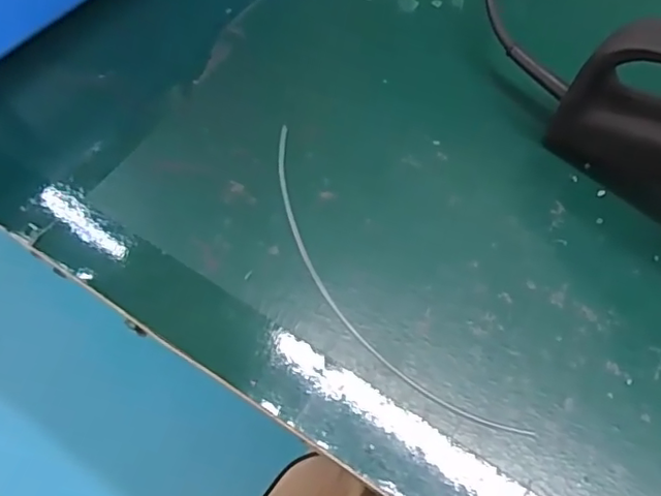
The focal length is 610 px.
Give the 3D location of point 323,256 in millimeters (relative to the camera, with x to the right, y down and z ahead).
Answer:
(-4, 5, 329)

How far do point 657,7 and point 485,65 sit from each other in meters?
0.14

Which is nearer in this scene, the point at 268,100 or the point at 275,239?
the point at 275,239

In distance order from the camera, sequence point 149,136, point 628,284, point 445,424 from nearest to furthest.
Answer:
point 445,424 < point 628,284 < point 149,136

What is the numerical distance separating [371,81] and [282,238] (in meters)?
0.12

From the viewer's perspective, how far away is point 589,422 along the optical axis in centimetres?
29.5

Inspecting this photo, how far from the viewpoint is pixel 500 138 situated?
0.36m

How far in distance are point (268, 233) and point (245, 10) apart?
0.16 meters

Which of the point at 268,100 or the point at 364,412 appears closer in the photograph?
the point at 364,412

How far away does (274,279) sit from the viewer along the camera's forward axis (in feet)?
1.06

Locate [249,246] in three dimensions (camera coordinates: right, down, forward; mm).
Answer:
(-44, -1, 331)

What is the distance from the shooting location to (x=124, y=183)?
348 millimetres

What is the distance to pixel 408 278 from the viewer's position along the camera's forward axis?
0.33m

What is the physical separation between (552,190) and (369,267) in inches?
4.67

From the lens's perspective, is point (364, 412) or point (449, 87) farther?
point (449, 87)

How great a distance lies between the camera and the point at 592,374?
12.02 inches

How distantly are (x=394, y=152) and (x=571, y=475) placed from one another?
19.7 cm

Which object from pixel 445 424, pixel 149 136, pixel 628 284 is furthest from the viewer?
pixel 149 136

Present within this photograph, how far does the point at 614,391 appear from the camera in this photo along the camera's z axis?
302 millimetres

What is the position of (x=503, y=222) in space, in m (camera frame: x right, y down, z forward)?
(0.099, -0.014, 0.342)

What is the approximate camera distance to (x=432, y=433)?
0.959ft

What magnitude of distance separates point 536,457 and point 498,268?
99 millimetres

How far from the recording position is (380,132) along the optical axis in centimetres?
36.6
